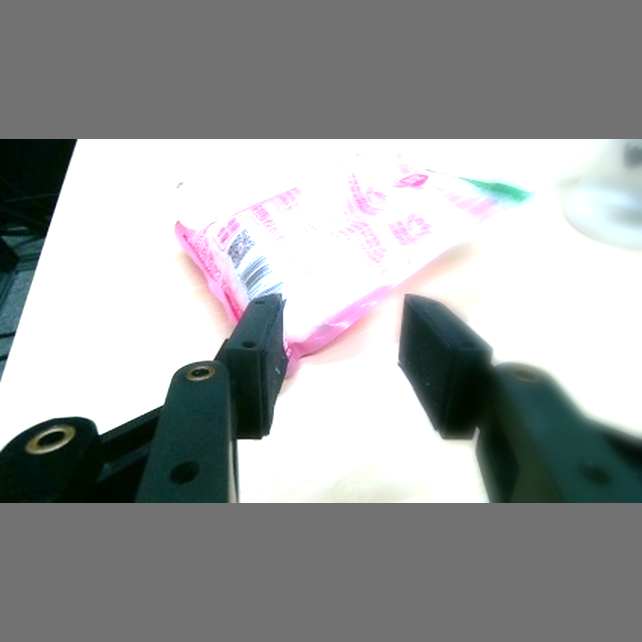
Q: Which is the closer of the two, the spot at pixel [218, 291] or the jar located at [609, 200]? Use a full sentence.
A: Of the spot at pixel [218, 291] and the jar located at [609, 200], the one in front from the camera's view is the spot at pixel [218, 291].
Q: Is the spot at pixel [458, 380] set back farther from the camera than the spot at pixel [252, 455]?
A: no
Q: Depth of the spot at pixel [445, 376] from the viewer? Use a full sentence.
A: The spot at pixel [445, 376] has a depth from the camera of 8.1cm.
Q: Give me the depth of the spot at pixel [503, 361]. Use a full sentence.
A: The distance from the camera to the spot at pixel [503, 361] comes out to 20.0cm.
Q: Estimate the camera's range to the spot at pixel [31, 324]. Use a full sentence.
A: By my estimate, the spot at pixel [31, 324] is 21.4cm from the camera.
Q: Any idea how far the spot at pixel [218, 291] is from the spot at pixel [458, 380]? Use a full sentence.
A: Going straight from the spot at pixel [218, 291] to the spot at pixel [458, 380] covers 16.3cm.
